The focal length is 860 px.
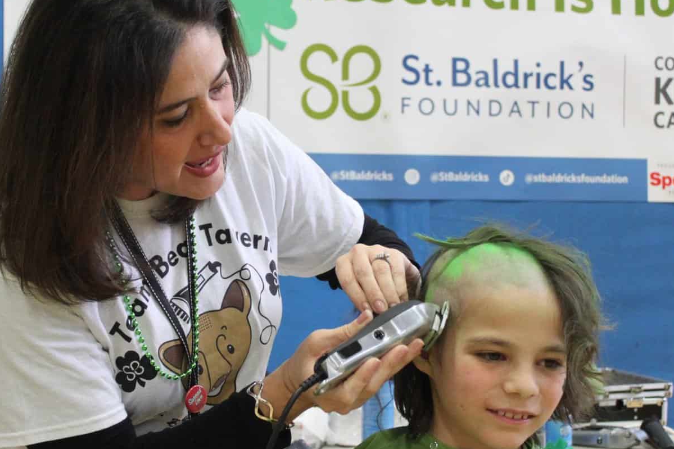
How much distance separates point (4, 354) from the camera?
1.12m

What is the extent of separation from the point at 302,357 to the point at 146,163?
1.12ft

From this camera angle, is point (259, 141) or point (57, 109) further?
point (259, 141)

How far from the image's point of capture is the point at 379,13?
2775mm

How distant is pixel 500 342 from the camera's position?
123 cm

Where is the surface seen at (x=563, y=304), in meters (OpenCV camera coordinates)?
(0.33, 0.12, 1.26)

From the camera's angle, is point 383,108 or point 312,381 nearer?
point 312,381

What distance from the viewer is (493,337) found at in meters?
1.23

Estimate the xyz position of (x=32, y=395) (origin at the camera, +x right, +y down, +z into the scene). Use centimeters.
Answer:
(-40, 22, 112)

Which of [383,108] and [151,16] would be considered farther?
[383,108]

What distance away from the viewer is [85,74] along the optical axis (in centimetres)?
110

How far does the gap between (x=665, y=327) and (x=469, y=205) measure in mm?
839

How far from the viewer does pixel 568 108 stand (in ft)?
9.49

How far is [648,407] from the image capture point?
2.17 meters

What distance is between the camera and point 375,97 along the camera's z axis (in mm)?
2775

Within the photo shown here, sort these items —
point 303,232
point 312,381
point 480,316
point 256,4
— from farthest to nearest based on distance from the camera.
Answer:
point 256,4
point 303,232
point 480,316
point 312,381

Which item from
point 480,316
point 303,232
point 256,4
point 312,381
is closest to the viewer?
point 312,381

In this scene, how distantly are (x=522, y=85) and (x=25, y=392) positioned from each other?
2134 mm

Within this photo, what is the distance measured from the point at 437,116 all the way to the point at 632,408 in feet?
3.68

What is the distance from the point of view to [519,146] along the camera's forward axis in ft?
9.40

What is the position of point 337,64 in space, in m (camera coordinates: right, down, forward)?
(0.00, -0.50, 2.74)

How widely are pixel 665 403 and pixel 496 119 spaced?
1086mm

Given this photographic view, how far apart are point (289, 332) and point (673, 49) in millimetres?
1632
